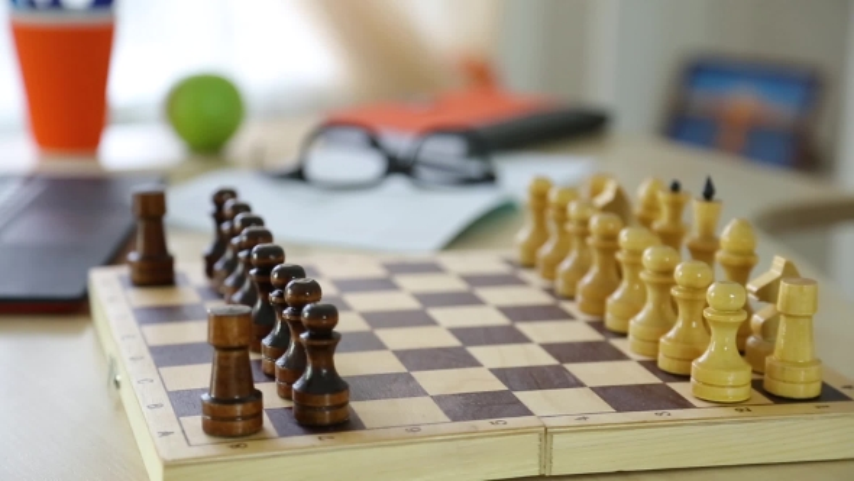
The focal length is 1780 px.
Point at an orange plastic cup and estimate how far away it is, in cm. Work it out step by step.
Position in the image: (65, 76)
Edge pixels: (60, 10), (71, 152)
Apparent span = sqrt((71 - 60)^2 + (152 - 10)^2) = 142 px
Real span ≈ 9.7 cm
Depth = focal length * real span / apparent span = 1780 * 9.7 / 142 = 121.6 cm
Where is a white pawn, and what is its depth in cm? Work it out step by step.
Position in the image: (723, 349)
Edge pixels: (720, 402), (727, 281)
Apparent span = sqrt((727 - 720)^2 + (402 - 281)^2) = 121 px
Real span ≈ 4.9 cm
Depth = focal length * real span / apparent span = 1780 * 4.9 / 121 = 72.1 cm
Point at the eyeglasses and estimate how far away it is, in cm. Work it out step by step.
Position in the image: (379, 161)
Edge pixels: (275, 173), (489, 158)
Apparent span = sqrt((489 - 275)^2 + (173 - 158)^2) = 215 px
Real span ≈ 13.8 cm
Depth = focal length * real span / apparent span = 1780 * 13.8 / 215 = 114.3 cm
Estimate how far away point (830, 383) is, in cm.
74.6
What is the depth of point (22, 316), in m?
0.87
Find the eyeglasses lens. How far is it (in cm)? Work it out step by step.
Position in the image: (343, 158)
Edge pixels: (304, 157), (385, 161)
Apparent span = sqrt((385 - 304)^2 + (161 - 157)^2) = 81 px
Real span ≈ 5.4 cm
Depth = focal length * real span / apparent span = 1780 * 5.4 / 81 = 118.7 cm
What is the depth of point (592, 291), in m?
0.83
